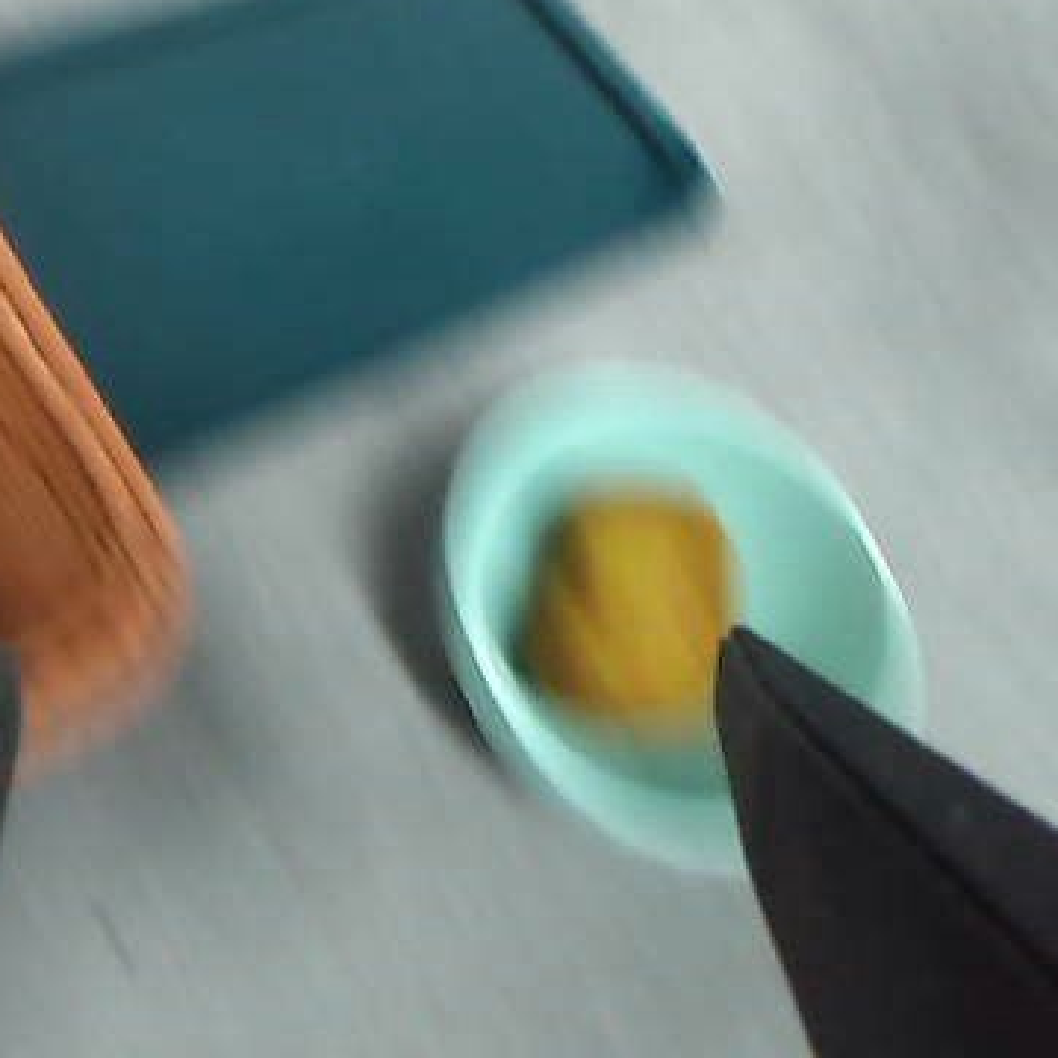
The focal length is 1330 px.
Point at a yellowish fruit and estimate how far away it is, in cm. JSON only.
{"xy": [623, 602], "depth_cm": 33.8}
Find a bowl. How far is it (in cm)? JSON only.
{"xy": [493, 529], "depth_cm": 35.6}
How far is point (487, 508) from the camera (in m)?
0.357
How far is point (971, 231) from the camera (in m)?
0.511
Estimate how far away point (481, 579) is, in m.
0.345
